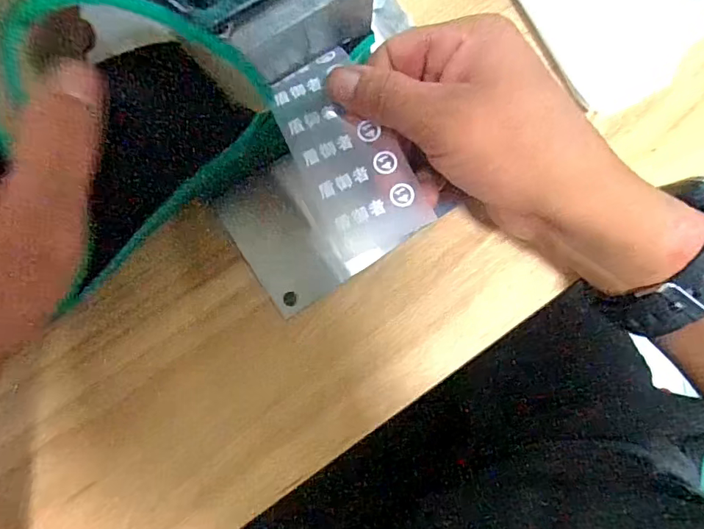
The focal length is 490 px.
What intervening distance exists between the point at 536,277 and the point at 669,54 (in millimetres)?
146

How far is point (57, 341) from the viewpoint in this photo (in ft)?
0.785

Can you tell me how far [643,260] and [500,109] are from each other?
0.269 ft

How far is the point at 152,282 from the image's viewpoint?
0.245 m

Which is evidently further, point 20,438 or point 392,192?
point 20,438

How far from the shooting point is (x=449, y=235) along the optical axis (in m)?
0.255

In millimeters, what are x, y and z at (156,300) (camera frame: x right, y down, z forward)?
(-97, 18, 246)

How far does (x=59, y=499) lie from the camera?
0.234 metres

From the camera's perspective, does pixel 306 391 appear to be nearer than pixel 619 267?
No

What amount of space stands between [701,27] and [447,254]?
0.625ft

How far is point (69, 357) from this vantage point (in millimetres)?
241

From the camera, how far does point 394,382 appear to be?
246 mm

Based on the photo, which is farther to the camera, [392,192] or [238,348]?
[238,348]

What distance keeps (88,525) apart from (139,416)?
0.175 ft

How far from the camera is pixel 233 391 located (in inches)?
9.65

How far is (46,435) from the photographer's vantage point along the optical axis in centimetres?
23.8

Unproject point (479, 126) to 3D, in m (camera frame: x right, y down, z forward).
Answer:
(0.048, -0.052, 0.186)

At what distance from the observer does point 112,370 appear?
24.4cm

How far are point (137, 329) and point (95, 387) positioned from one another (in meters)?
0.034

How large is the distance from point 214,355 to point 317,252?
0.238 feet

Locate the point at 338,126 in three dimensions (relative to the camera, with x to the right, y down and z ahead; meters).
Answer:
(-0.006, -0.061, 0.219)
